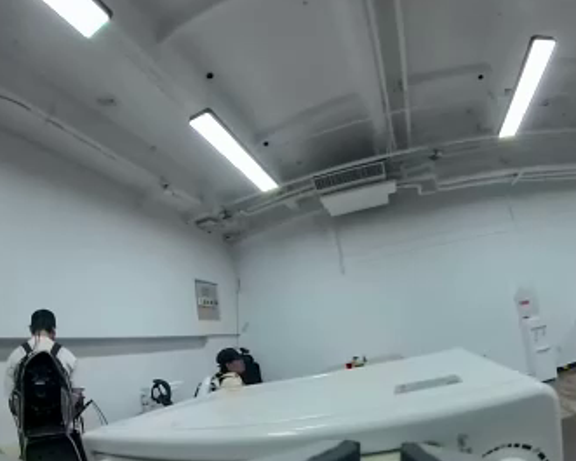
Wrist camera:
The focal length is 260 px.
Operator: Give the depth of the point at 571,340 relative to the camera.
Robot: Its depth is about 6.2ft.
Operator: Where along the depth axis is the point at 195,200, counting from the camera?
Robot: The depth is 11.8ft.
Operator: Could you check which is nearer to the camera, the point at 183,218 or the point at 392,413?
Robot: The point at 392,413 is the nearer one.
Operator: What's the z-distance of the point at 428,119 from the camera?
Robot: Around 10.3ft.
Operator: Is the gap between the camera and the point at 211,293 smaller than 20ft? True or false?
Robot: true
